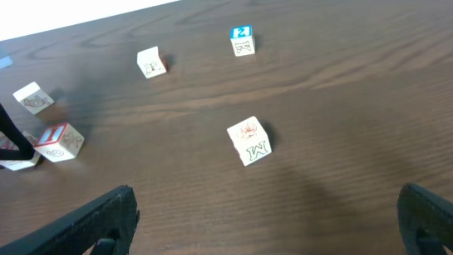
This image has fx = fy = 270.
Question: If the white block @ (30, 96) were pushed directly toward the centre of the photo, which way would it move in the image, left or right?
Answer: right

Question: Which way, right or left, should you tell someone standing behind the camera and facing the same way to turn so the white block @ (30, 96) is straight ahead?
Answer: left

